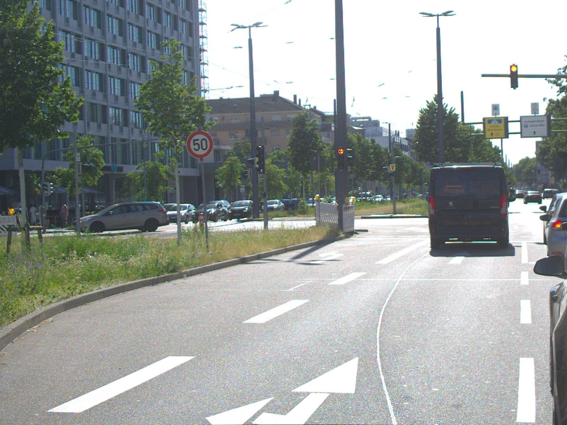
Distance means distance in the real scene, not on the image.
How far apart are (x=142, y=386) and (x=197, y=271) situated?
1246cm

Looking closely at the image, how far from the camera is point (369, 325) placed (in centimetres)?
1384

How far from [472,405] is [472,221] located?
22845 mm

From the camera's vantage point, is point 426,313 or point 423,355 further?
point 426,313

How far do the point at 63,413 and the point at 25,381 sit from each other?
1601 millimetres

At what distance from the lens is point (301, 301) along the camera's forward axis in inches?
666

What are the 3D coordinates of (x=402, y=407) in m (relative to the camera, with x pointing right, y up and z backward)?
(0.84, -1.38, -8.61)

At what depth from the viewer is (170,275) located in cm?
2099

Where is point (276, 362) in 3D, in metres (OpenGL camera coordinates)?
(-0.06, -1.34, -10.90)

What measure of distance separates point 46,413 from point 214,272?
1483 cm

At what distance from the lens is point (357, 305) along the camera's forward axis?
16323 mm

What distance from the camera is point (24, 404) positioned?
29.5 ft

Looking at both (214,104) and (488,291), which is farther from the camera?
(214,104)

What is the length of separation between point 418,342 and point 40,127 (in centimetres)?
1300

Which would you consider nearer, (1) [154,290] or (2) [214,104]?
(1) [154,290]

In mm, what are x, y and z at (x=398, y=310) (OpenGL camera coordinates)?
(1489, -1254, -15703)

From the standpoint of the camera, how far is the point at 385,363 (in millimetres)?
10888

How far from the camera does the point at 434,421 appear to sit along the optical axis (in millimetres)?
8184

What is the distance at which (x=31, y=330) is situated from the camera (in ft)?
43.0

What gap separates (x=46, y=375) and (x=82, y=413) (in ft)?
6.24

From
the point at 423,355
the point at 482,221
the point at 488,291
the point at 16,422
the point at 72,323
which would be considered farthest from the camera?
the point at 482,221

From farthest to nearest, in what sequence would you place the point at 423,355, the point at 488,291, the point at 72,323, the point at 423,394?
the point at 488,291
the point at 72,323
the point at 423,355
the point at 423,394

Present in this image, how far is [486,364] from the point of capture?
1078cm
